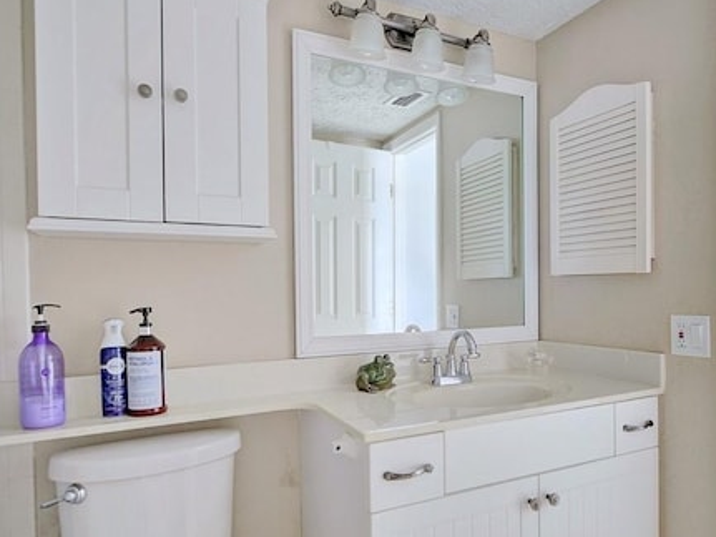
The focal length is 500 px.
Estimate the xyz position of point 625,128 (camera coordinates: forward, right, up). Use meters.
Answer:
(1.49, 0.83, 0.43)

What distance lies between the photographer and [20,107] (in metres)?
1.38

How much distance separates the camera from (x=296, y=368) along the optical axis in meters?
1.56

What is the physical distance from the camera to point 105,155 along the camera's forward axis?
1279mm

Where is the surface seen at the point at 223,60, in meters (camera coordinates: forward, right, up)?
(1.39, -0.34, 0.53)

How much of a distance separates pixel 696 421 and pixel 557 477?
0.45 meters

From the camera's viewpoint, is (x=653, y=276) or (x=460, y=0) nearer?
(x=653, y=276)

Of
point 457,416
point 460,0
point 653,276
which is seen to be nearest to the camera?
point 457,416

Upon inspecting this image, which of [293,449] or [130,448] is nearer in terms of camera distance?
[130,448]

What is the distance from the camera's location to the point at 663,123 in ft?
4.66

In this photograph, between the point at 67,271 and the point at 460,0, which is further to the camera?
the point at 460,0

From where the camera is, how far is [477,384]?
1642 millimetres

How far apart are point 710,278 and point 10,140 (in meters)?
1.83

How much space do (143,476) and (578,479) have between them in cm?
108

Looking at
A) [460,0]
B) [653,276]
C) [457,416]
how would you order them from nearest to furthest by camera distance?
1. [457,416]
2. [653,276]
3. [460,0]

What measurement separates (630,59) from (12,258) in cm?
183

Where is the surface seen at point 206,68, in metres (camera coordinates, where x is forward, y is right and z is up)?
(1.37, -0.37, 0.50)

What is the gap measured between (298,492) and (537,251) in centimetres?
124

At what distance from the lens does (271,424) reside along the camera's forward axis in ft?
5.10

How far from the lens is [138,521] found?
1205mm

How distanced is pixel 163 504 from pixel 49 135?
2.89ft

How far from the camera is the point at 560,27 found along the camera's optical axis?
184cm

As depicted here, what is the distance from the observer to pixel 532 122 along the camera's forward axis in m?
1.95
